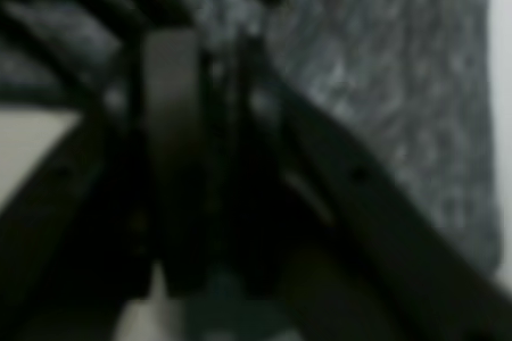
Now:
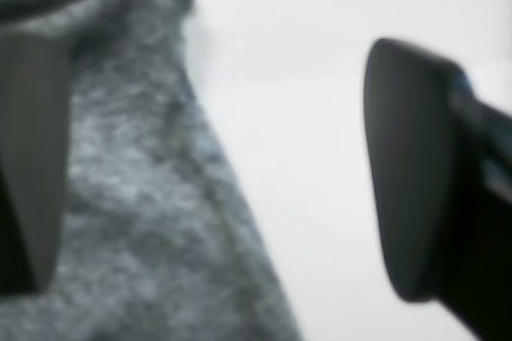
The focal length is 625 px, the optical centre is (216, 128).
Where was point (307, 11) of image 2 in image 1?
out of view
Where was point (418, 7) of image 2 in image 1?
out of view
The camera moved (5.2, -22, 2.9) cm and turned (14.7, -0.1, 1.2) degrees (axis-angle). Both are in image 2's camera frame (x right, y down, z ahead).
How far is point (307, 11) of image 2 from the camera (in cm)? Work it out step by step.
Match in image 1: out of view, so can't triangulate
Depth ≈ 22.5 cm
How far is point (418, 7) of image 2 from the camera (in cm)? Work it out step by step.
Match in image 1: out of view, so can't triangulate
Depth ≈ 23.2 cm
